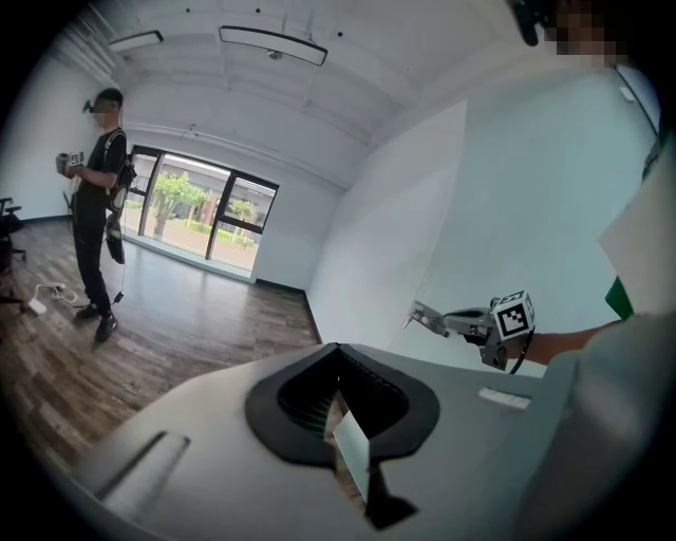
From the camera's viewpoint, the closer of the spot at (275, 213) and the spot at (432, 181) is the spot at (432, 181).
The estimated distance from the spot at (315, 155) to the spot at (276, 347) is 2.87 meters.
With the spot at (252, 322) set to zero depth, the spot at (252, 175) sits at 0.62 meters.
